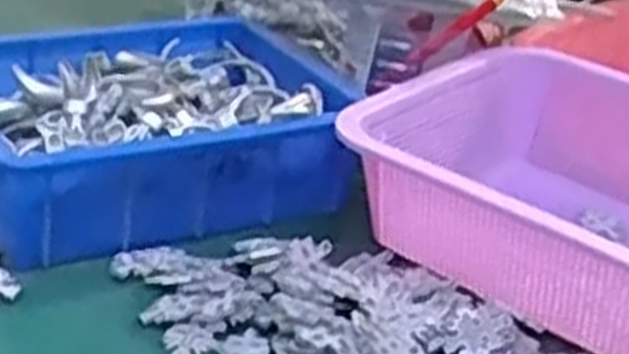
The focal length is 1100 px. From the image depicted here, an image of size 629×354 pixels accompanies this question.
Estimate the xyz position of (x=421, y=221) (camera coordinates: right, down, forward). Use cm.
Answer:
(5.9, 2.4, 60.8)

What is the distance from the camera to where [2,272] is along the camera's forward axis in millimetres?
562

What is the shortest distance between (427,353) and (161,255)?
155 millimetres

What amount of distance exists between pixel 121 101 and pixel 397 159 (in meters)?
0.156

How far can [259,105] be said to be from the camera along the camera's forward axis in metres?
0.662

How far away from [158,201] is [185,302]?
6.8 cm

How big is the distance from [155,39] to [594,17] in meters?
0.326

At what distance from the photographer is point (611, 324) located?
22.13 inches

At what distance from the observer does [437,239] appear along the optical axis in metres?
0.609

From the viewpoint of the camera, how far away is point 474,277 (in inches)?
24.01

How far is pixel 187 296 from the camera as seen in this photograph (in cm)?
56.5

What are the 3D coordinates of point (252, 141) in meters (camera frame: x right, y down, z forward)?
(-0.035, -0.020, 0.619)

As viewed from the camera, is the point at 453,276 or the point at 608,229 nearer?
the point at 453,276

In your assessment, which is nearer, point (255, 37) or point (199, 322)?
point (199, 322)

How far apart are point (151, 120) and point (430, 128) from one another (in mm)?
209

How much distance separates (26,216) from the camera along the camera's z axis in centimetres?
56.8

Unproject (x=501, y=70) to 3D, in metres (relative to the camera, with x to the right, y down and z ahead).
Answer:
(0.123, -0.071, 0.737)

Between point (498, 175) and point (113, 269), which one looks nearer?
point (113, 269)

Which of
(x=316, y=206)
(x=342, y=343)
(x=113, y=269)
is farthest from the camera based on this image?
(x=316, y=206)

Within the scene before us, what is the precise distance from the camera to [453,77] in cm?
72.3

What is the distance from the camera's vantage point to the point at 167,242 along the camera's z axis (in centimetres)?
61.6

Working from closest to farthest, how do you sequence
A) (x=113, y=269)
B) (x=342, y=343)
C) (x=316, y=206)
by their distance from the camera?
(x=342, y=343) < (x=113, y=269) < (x=316, y=206)

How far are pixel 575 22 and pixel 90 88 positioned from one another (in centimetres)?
37.9
